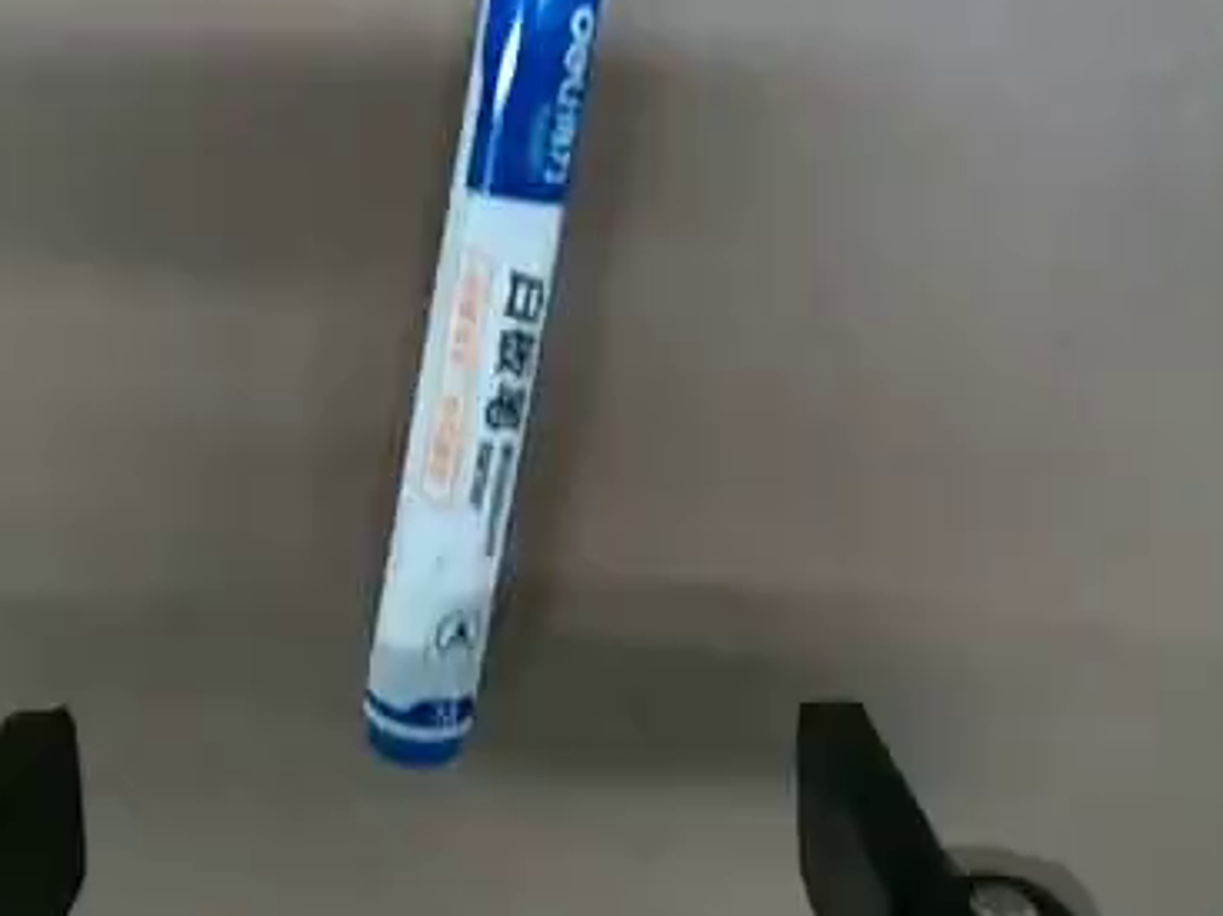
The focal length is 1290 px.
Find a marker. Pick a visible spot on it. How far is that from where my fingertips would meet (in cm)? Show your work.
Where the fingertips would meet: pixel (449, 721), depth ≈ 15.6 cm
Marker: pixel (491, 264), depth ≈ 16.5 cm
Ahead = object depth − fingertip depth = 16.5 − 15.6 = 0.9 cm
Right of the fingertips ≈ 0.5 cm
Down from the fingertips ≈ -5.5 cm
Distance = √(ahead² + right² + down²) = √(0.9² + 0.5² + (-5.5)²) = 5.6 cm
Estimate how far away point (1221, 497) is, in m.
0.172
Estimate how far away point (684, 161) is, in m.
0.172
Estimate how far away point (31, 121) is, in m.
0.180
